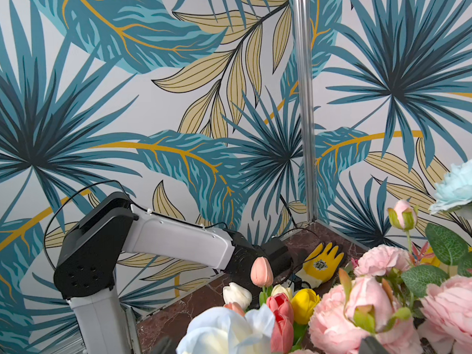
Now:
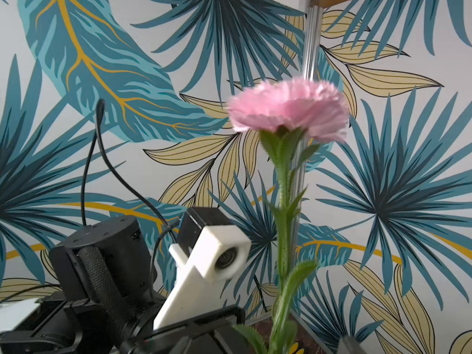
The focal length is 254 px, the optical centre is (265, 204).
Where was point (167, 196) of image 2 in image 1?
[184, 126]
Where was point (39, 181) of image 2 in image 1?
[68, 127]
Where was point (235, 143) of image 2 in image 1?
[237, 59]
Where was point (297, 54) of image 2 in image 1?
out of view
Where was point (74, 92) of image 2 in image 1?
[73, 28]
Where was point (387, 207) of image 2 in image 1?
[401, 83]
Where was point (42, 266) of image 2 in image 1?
[92, 208]
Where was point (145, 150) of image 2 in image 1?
[153, 81]
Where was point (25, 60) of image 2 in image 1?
[20, 1]
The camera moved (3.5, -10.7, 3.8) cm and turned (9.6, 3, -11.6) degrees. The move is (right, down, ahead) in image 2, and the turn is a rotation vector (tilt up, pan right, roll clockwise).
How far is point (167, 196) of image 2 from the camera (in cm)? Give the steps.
In image 1: (184, 126)
Lens distortion: small, but non-square pixels can throw off triangulation
Estimated depth: about 67.1 cm
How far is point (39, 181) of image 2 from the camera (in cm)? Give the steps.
In image 1: (68, 127)
Lens distortion: small, but non-square pixels can throw off triangulation
Estimated depth: about 52.5 cm
